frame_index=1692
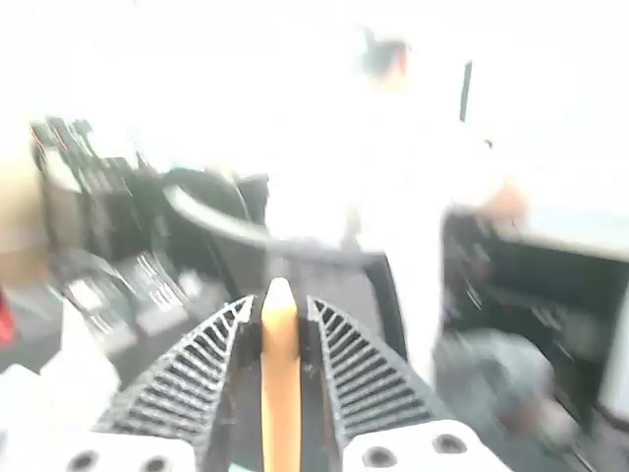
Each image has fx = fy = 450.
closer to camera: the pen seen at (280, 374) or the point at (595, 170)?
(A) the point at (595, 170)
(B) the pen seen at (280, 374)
B
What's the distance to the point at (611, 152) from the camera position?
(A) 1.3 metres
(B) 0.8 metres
A
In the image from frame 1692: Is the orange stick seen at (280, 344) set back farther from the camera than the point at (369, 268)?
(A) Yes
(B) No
B
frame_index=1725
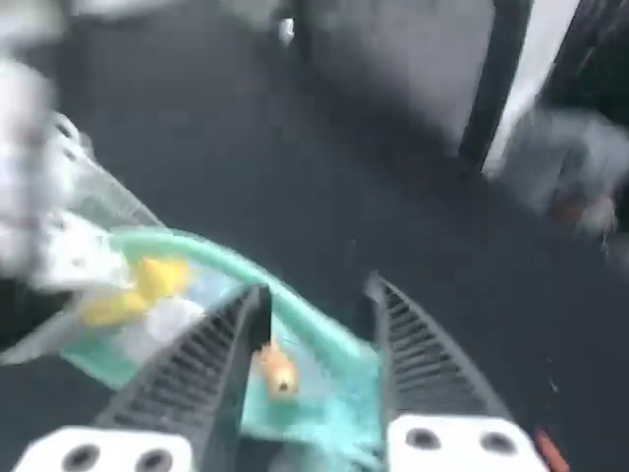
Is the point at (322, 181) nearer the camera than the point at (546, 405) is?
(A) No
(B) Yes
A
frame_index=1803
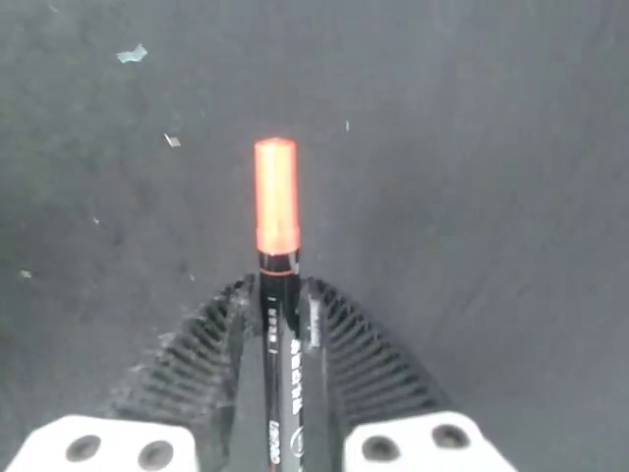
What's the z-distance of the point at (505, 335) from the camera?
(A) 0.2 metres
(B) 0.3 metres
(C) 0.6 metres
A
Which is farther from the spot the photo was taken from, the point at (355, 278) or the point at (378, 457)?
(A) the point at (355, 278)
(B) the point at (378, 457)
A
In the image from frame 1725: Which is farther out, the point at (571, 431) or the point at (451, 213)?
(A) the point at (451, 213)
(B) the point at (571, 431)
A
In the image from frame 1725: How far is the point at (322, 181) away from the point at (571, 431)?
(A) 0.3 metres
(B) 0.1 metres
A
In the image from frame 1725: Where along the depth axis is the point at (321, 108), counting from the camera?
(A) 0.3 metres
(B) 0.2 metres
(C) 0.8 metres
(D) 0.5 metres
D
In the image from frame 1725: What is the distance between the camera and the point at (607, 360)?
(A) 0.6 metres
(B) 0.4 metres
B
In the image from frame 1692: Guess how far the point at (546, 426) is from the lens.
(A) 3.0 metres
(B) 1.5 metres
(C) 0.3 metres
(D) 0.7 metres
B
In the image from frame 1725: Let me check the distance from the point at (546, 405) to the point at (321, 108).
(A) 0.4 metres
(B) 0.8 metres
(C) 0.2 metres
A
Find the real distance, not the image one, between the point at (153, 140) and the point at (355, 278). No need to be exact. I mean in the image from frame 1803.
0.1 metres.
